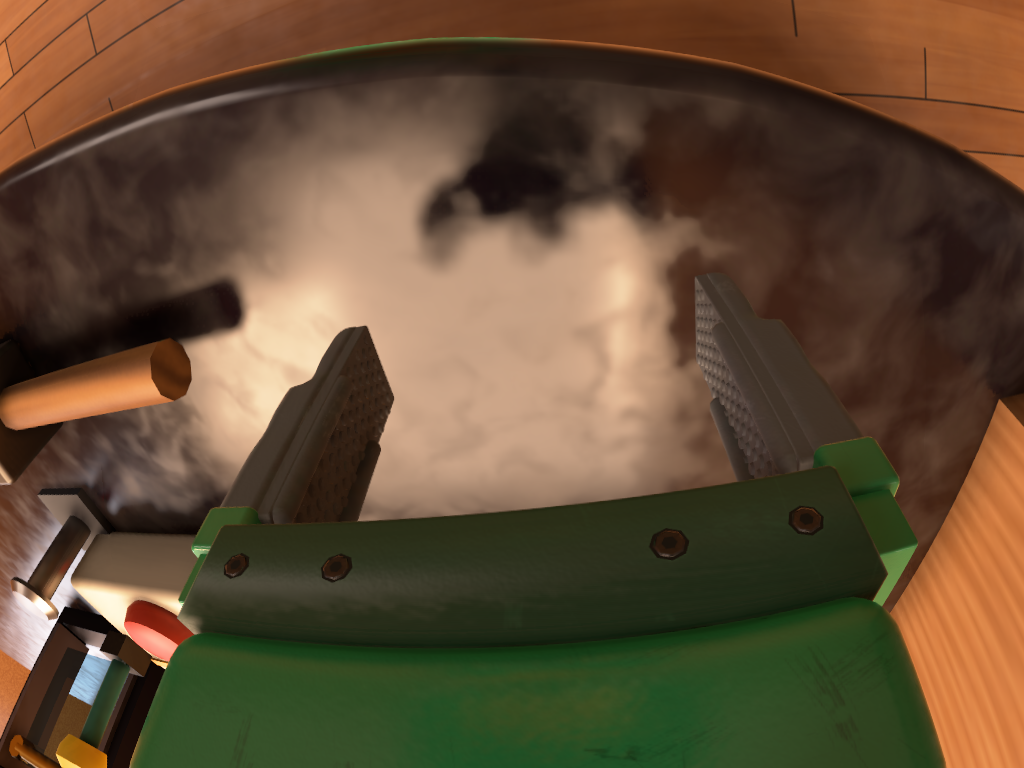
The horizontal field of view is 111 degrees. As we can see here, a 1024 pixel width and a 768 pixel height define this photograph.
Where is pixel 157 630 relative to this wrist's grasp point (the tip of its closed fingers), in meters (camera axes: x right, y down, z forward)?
(-0.238, 0.174, 0.110)

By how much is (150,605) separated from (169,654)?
38mm

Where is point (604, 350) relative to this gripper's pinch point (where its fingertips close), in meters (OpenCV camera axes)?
(0.033, -0.001, 0.067)

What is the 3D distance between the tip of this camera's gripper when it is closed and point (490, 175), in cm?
6.9

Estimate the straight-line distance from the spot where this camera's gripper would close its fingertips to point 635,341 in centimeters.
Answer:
7.8

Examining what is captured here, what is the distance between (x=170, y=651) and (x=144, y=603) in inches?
1.45

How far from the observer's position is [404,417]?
245 millimetres

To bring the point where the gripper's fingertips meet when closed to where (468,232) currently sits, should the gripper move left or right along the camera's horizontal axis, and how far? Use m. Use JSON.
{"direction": "left", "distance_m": 0.023}

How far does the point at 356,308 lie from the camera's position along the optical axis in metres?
0.213

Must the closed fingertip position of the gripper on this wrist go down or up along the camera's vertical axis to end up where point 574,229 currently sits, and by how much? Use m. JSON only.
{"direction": "up", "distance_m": 0.045}

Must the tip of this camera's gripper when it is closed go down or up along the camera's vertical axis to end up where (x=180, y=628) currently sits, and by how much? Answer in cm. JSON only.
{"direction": "down", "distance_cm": 17.5}

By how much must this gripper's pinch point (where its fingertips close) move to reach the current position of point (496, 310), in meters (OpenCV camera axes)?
(-0.013, -0.017, 0.058)

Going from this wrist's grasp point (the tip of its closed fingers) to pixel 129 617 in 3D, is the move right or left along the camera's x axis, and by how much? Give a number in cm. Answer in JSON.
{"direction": "left", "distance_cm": 26.3}

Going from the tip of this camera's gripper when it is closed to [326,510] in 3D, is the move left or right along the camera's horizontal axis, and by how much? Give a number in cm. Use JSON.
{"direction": "left", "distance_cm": 4.9}

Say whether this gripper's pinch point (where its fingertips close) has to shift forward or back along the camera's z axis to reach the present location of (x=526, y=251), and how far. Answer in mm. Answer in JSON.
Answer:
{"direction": "forward", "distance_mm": 43}

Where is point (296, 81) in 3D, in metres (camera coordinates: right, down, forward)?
(-0.079, -0.111, 0.160)

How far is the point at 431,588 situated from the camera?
0.060 metres

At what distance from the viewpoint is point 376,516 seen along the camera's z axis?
28.9 centimetres

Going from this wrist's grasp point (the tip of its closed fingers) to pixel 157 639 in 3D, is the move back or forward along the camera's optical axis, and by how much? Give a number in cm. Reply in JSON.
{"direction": "forward", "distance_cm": 11.0}

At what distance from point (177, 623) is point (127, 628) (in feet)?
0.141
